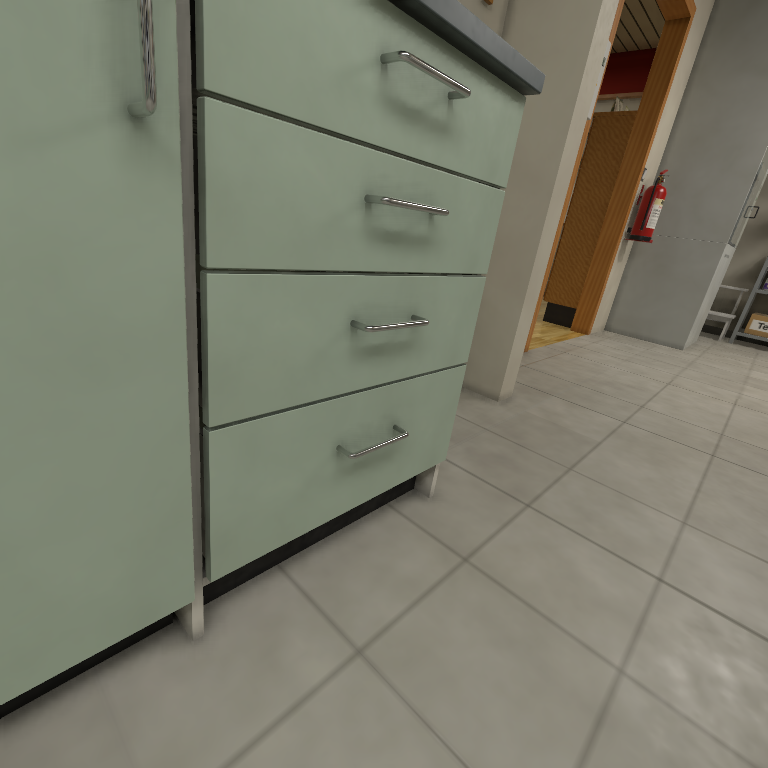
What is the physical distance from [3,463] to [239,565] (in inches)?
13.65

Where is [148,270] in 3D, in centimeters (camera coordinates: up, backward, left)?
(10.8, -39.9, 22.4)

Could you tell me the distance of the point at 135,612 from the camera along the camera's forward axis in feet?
1.709

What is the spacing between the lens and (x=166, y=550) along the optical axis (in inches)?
20.56

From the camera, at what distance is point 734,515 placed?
3.877 feet

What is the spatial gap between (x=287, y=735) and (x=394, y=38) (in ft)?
2.888

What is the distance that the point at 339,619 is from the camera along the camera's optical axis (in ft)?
2.318

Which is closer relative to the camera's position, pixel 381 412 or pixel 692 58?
pixel 381 412

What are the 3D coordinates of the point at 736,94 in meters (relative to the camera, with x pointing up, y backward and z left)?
(1.987, -2.883, -2.420)

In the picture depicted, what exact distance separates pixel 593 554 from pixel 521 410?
2.613 ft

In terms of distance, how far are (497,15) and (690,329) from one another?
2862 millimetres

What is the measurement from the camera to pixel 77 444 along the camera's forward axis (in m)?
0.407

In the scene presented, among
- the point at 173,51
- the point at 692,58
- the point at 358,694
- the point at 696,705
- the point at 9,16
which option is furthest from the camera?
the point at 692,58

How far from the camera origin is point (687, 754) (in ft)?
1.926

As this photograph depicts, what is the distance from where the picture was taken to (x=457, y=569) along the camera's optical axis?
84.8 centimetres

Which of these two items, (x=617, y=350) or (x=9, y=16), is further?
(x=617, y=350)

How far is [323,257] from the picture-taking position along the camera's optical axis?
0.541 m

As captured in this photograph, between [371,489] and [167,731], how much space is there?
1.458 ft

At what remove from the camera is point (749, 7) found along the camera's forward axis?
2770 millimetres

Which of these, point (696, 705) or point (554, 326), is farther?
point (554, 326)

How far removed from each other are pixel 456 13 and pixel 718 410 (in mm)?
2238

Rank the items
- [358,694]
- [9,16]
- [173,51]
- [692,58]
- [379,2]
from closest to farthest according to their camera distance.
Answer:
1. [9,16]
2. [173,51]
3. [379,2]
4. [358,694]
5. [692,58]

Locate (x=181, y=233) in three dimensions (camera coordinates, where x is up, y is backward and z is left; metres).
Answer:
(0.146, -0.408, 0.197)
